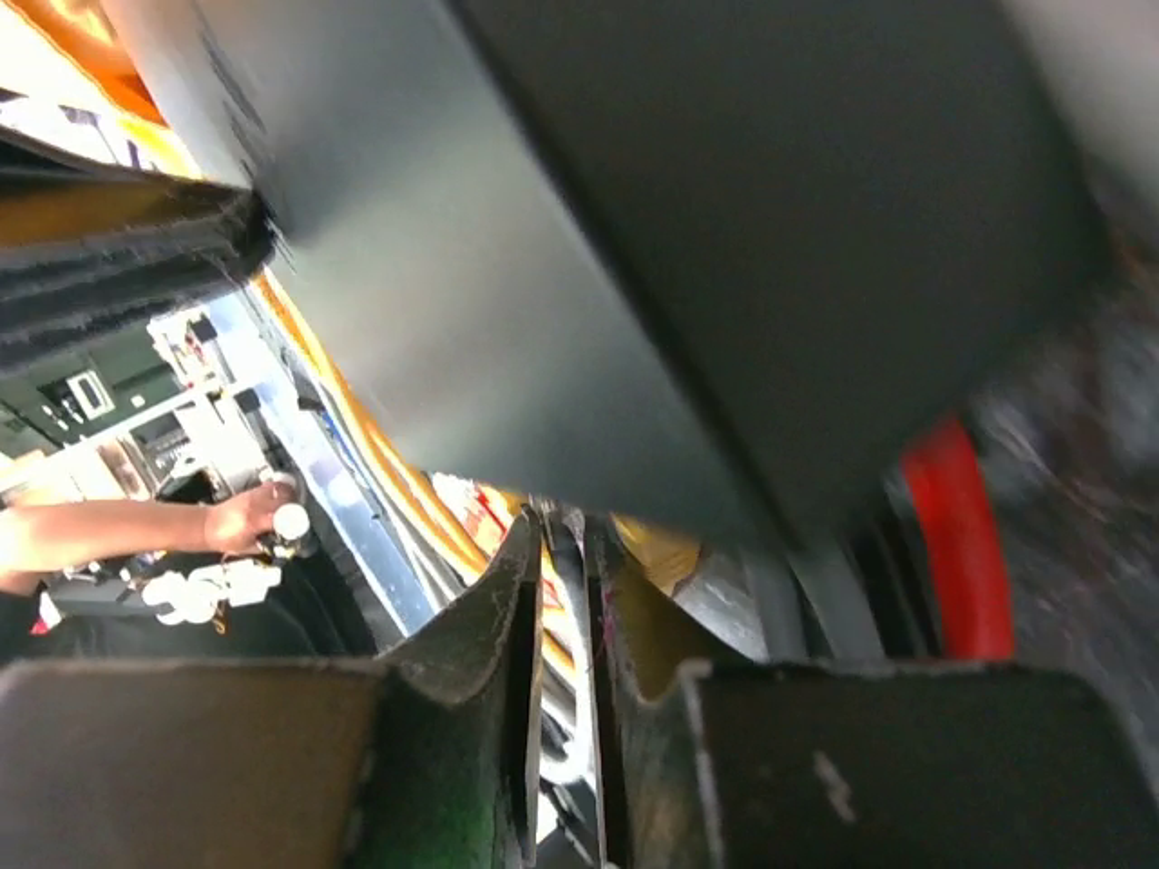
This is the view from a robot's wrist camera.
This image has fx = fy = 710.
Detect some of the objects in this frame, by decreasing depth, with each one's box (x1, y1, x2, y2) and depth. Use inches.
- red tube: [902, 422, 1014, 661], 2.6 in
- black box: [107, 0, 1110, 545], 1.8 in

